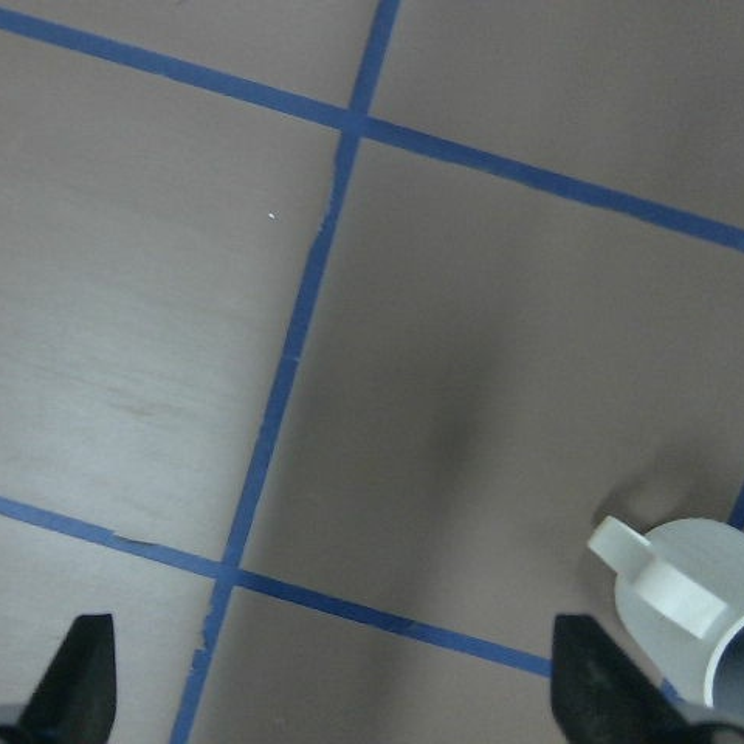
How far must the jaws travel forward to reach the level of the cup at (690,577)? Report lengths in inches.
5.8 in.
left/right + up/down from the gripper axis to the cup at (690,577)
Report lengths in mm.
168 mm right; 47 mm down.
